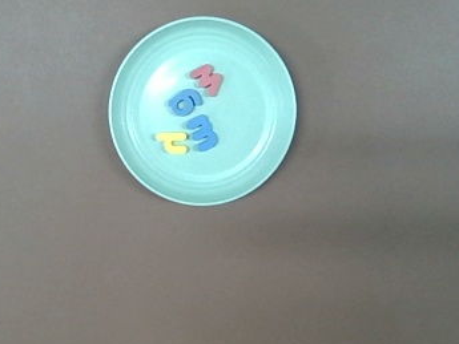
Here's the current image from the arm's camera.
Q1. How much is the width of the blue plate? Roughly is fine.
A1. That'd be about 20 centimeters.

